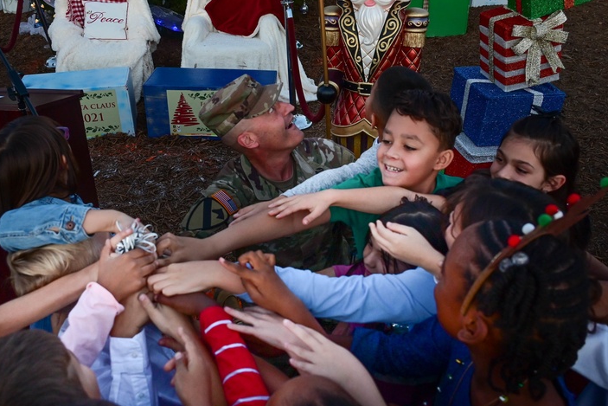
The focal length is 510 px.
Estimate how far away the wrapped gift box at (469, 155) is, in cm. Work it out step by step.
Endpoints: (465, 132), (450, 174)
Real span ≈ 29.2 cm
Apparent span = √((465 - 450)² + (174 - 132)²) = 45 px
Depth = focal length × real span / apparent span = 510 × 29.2 / 45 = 330.9 cm
